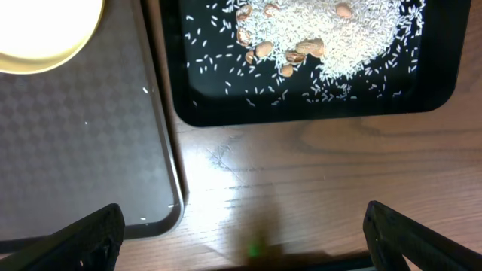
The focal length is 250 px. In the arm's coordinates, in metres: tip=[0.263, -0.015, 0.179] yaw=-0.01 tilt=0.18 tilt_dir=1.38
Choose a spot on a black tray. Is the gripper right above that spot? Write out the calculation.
Black tray: at (206, 108)
Where the gripper would land: (234, 130)
Error right in the image ~ -0.030 m
Error up in the image ~ 0.018 m
Image right, in the arm's axes = (cos(yaw), sin(yaw)) = (cos(-0.01), sin(-0.01)) = (1.000, -0.010)
Image up, in the arm's axes = (-sin(yaw), cos(yaw)) = (0.010, 1.000)
Move = error right * image right + error up * image up = -0.030 * (1.000, -0.010) + 0.018 * (0.010, 1.000) = (-0.030, 0.018) m
New position = tip + move = (0.263, -0.015) + (-0.030, 0.018) = (0.233, 0.003) m
Distance to move = sqrt((-0.030)**2 + 0.018**2) = 0.035 m
Lined up (within 0.02 m)? 0.035 >= 0.02, so no
